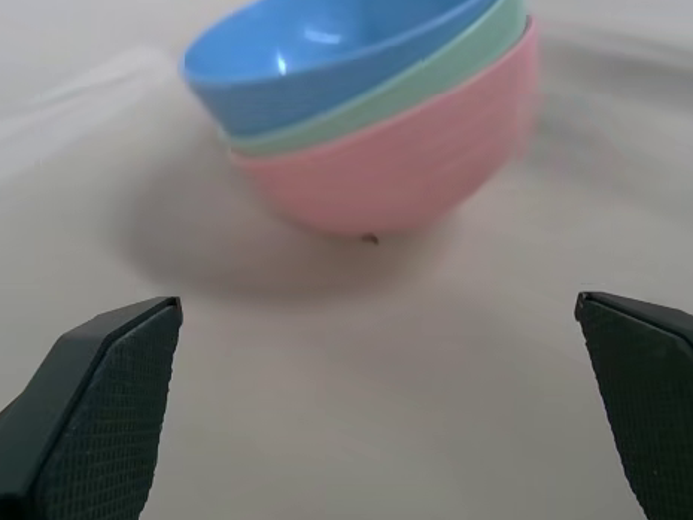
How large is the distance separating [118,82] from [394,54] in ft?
0.85

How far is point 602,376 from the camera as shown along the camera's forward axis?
95mm

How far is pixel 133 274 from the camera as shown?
0.821 ft

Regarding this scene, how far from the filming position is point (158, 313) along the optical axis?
90 millimetres

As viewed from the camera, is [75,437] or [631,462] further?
[631,462]

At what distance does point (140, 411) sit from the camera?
0.08 metres

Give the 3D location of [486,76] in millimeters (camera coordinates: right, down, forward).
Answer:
(47, -62, 201)

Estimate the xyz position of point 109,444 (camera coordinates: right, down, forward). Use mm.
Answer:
(-28, 22, 69)

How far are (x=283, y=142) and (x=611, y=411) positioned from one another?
0.15 meters

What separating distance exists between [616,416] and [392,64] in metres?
0.13

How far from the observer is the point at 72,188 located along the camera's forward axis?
0.974 ft

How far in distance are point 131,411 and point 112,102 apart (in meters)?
0.33

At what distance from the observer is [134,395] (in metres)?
0.08

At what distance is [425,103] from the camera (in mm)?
195

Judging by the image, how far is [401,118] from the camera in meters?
0.20

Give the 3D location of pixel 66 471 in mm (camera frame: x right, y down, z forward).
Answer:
(-29, 22, 60)

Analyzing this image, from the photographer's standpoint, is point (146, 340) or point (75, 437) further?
point (146, 340)

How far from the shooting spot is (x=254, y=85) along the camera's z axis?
202 millimetres

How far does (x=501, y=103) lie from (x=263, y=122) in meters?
0.09

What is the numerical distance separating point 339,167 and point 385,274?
5.9 cm
